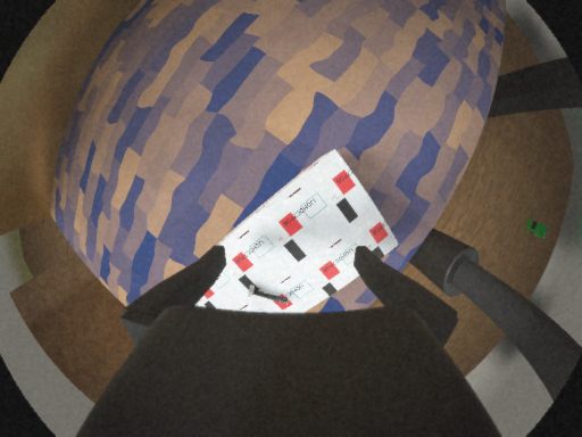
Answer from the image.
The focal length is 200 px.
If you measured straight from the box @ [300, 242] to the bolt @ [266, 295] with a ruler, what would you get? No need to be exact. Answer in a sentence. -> It comes to 2 inches.
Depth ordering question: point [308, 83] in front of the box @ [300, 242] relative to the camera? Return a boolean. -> false
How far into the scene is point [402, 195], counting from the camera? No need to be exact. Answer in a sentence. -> It's about 9 inches away.
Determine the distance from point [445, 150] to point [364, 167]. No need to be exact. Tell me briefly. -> Approximately 5 inches.
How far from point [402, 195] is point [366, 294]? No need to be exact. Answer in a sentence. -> I'd say 6 inches.
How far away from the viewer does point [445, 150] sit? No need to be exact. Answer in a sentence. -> I'd estimate 8 inches.
